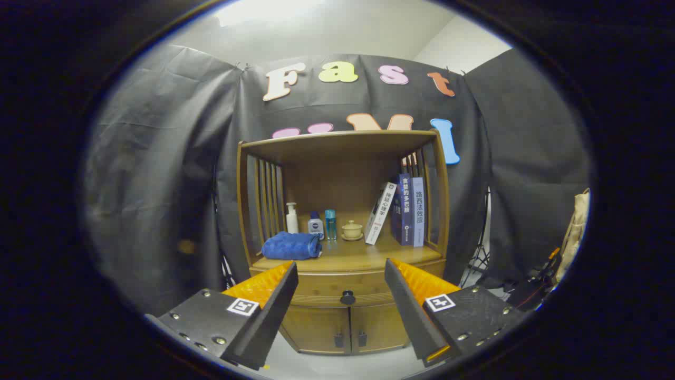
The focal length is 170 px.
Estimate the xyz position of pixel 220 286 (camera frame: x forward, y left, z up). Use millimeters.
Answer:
(632, 651, -551)

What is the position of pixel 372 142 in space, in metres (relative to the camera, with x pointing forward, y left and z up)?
(0.479, -0.093, 0.185)

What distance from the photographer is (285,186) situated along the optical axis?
0.77 meters

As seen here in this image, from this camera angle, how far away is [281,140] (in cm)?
41.8

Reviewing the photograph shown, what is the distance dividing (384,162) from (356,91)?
50.1 cm

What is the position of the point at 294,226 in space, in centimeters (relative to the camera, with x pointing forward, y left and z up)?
(67.9, 18.9, -13.6)

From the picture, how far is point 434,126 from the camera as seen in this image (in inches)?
30.43

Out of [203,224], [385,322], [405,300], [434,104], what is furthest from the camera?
[434,104]

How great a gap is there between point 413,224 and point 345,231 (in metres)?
0.26

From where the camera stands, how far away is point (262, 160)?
559 millimetres

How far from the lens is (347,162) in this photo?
0.76 m

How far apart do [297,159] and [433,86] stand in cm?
100.5

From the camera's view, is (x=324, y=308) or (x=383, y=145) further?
(x=383, y=145)

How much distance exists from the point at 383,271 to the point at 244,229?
379mm

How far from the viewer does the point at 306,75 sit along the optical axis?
0.80 meters

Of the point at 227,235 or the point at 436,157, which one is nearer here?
the point at 436,157

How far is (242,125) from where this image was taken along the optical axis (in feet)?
2.53

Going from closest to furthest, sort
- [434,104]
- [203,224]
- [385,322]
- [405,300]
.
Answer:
[405,300] → [385,322] → [203,224] → [434,104]

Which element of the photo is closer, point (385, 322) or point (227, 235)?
point (385, 322)

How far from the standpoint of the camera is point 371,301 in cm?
37.3

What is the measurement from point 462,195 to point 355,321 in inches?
33.56

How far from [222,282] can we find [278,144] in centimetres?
85.6

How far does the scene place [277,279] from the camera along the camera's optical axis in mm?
106
